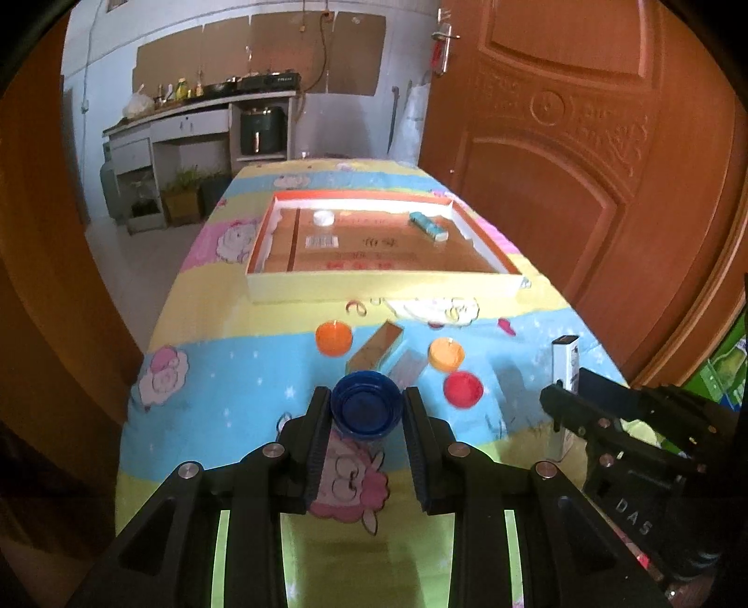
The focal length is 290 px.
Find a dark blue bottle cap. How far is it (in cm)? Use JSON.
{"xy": [367, 410], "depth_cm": 11.7}
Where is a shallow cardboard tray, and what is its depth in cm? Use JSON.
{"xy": [382, 286], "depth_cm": 28.0}
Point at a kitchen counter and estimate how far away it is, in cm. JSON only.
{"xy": [201, 116], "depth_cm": 103.0}
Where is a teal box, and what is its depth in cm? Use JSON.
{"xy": [428, 227], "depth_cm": 40.4}
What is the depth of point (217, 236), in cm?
36.4
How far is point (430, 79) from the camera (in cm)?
66.3
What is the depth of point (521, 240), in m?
0.641
